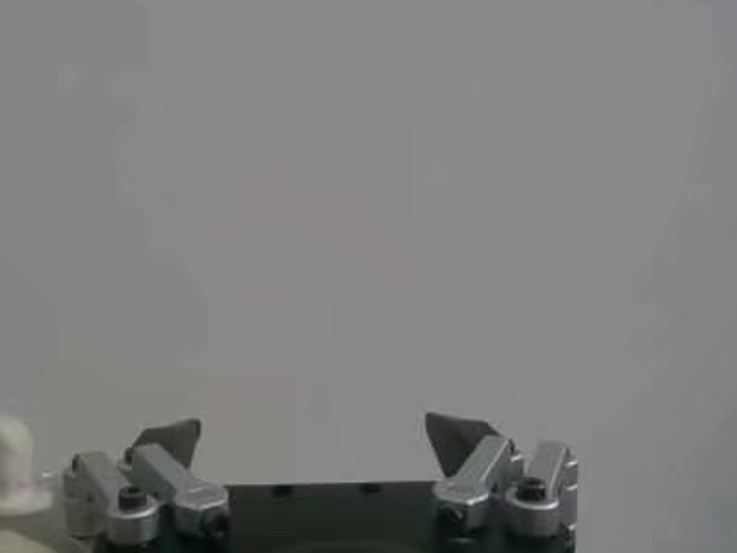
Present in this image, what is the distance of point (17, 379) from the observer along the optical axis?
455 millimetres

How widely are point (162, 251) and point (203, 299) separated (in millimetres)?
50

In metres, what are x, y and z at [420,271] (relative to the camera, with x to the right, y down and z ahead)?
(0.042, -0.003, 0.523)

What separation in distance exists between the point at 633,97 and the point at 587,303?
6.91 inches

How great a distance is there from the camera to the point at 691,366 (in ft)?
1.872

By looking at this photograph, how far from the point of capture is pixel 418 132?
0.504 meters

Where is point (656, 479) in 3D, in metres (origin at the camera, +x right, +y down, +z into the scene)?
(0.255, 0.182, 0.568)

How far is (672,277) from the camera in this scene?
56.4 cm

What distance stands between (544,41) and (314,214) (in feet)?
0.758

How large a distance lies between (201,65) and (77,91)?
9.4 centimetres

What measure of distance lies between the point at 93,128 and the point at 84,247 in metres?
0.090

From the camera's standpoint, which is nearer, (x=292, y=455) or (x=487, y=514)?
(x=487, y=514)

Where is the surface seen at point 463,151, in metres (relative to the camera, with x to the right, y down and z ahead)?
(0.076, -0.102, 0.515)

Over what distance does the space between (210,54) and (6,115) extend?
15.9 centimetres

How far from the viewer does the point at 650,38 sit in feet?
1.746

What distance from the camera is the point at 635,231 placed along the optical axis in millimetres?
556

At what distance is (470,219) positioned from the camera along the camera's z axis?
52.7cm

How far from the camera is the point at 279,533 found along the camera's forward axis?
144 mm

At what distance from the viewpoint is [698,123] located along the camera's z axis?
552mm

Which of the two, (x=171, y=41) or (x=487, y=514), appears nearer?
(x=487, y=514)

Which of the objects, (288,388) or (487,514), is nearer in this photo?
(487,514)
